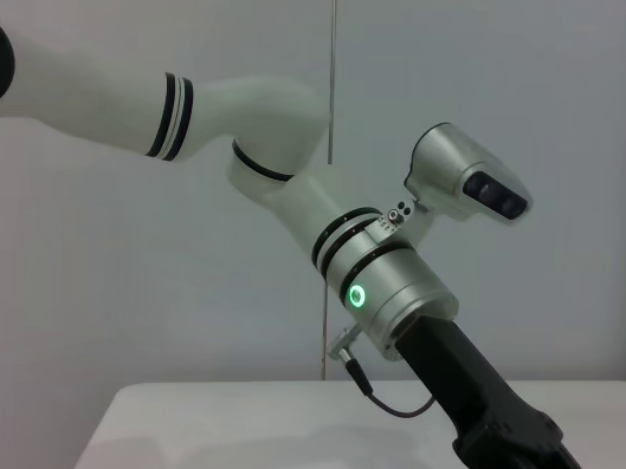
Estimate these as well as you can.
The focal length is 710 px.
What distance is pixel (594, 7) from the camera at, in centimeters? 76.0 centimeters
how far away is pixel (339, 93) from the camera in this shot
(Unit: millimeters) 738 millimeters
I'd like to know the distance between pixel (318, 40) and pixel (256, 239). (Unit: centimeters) 21.4 centimeters
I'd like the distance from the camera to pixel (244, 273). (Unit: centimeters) 76.0 centimeters
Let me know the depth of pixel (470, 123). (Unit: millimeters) 761 millimeters
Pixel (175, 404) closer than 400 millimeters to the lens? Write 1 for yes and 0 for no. 0
